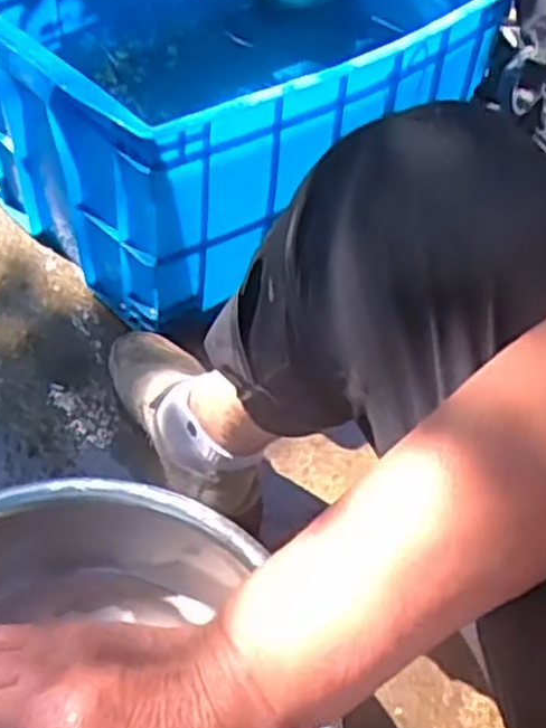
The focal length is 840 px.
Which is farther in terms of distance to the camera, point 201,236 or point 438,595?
point 201,236

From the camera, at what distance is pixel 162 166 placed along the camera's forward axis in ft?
2.700

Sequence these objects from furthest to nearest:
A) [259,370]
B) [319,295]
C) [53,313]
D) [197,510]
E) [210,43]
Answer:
1. [210,43]
2. [53,313]
3. [197,510]
4. [259,370]
5. [319,295]

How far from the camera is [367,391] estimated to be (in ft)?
1.628

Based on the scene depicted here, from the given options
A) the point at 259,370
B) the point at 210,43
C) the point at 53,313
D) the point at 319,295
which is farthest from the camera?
the point at 210,43

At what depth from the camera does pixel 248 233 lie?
0.997m

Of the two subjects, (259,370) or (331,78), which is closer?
(259,370)

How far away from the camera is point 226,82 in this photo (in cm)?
121.1

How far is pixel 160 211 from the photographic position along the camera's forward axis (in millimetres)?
866

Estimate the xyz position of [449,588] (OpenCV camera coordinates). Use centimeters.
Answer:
(7.1, 9.0, 34.5)

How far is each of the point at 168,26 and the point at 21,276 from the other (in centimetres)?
40.8

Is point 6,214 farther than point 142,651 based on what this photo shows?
Yes

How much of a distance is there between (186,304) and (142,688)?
2.285ft

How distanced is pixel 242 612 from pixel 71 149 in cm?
67.3

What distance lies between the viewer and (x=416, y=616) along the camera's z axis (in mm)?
345

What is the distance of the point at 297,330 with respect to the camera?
1.784ft

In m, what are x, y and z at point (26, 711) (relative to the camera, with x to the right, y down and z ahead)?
(-0.094, 0.131, 0.326)

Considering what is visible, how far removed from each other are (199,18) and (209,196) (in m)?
0.395

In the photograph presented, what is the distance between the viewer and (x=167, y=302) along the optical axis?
973 mm

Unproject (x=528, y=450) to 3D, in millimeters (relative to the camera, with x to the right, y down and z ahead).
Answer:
(100, 34, 335)

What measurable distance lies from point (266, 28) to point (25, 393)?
1.950ft

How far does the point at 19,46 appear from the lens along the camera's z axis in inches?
34.69

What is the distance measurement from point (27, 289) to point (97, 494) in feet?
1.438
